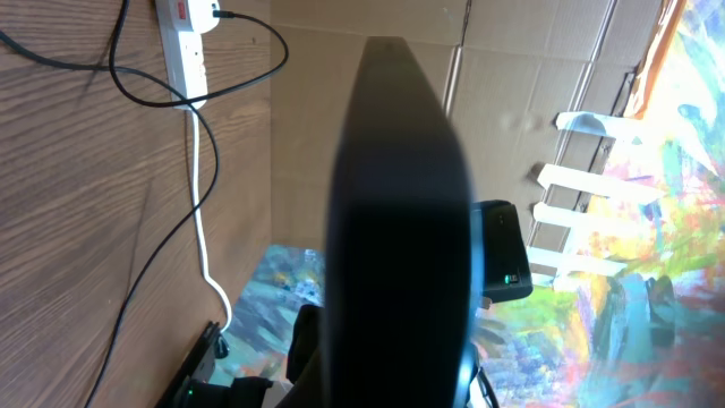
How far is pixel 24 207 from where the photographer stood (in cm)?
29.9

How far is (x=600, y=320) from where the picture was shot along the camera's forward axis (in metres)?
1.142

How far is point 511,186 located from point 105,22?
905 millimetres

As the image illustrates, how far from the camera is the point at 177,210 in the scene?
53.7 centimetres

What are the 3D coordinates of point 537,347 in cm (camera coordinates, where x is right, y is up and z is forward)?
(57.5, -47.1, 120.8)

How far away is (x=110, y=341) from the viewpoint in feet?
1.390

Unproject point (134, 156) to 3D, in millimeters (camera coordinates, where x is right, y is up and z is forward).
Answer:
(-268, 56, 428)

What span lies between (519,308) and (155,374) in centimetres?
100.5

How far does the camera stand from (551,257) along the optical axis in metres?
1.060

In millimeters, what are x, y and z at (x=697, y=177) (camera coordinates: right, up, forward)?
(852, 69, 929)

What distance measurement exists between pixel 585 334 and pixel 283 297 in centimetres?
97.6

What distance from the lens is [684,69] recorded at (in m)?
0.825

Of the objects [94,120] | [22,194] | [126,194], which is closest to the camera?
[22,194]

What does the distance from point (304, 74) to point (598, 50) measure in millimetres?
680

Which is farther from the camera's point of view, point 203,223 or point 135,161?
point 203,223

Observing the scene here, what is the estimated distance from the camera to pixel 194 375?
1.972 feet

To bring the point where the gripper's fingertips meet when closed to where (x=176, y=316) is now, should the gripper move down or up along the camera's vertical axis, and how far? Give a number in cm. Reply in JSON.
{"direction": "down", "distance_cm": 14.1}

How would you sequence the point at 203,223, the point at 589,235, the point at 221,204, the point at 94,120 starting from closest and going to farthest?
the point at 94,120 → the point at 203,223 → the point at 221,204 → the point at 589,235

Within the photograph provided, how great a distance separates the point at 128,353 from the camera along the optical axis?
460 millimetres

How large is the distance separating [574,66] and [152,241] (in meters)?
0.921

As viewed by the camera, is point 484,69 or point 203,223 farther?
point 484,69

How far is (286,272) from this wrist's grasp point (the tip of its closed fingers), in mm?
1091

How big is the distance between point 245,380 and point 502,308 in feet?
2.764

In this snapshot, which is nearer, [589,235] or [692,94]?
[692,94]

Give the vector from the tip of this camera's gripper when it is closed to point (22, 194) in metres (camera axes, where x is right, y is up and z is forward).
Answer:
(-0.276, 0.042, 0.201)

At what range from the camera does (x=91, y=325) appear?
0.390 meters

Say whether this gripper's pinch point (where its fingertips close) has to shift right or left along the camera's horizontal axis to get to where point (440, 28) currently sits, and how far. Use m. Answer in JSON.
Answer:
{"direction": "right", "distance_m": 0.175}
